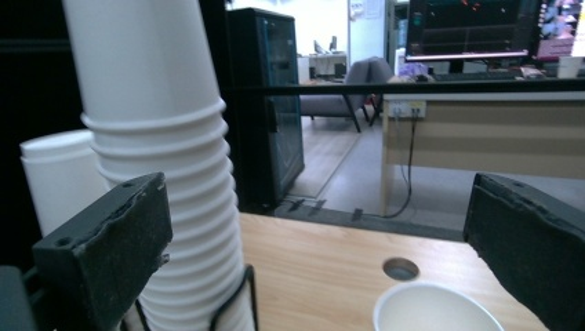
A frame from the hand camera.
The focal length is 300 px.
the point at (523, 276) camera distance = 6.9 cm
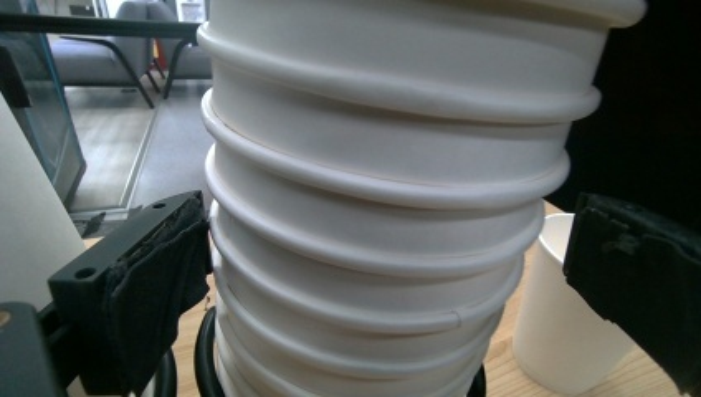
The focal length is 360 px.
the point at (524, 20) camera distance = 4.1 cm
